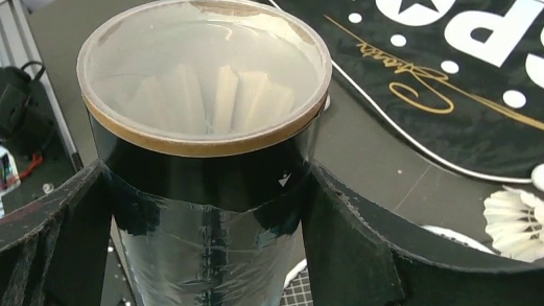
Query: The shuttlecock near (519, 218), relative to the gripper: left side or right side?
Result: right
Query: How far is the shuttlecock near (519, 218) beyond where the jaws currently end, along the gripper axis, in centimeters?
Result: ~8.5 cm
